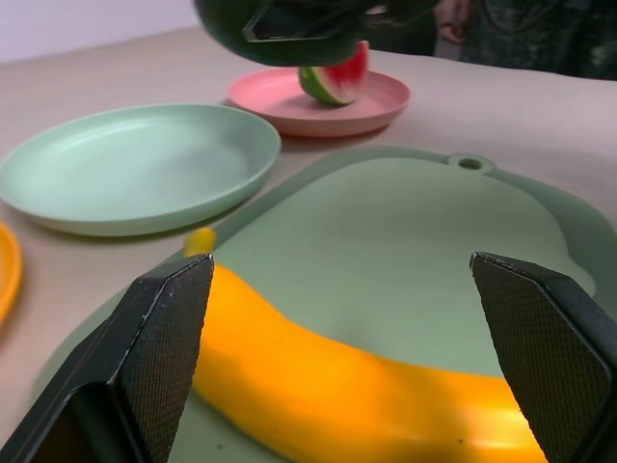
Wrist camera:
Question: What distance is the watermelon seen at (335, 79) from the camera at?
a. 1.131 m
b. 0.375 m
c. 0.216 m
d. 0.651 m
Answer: b.

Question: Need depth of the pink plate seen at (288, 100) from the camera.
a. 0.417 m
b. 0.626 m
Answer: a.

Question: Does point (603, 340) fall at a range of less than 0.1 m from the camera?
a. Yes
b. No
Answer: a.

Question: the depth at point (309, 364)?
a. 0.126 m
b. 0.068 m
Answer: a.

